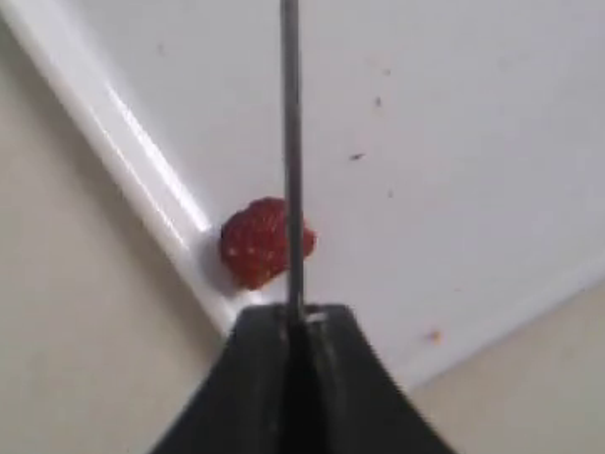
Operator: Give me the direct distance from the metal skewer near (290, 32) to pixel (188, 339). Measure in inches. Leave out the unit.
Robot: 4
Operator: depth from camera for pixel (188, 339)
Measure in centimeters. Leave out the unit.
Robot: 27
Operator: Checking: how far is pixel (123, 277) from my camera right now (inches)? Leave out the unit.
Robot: 11
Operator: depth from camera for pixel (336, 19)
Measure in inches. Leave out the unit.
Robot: 10
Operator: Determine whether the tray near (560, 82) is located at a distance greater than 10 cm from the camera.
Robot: Yep.
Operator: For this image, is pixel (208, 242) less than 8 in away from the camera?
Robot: Nope.
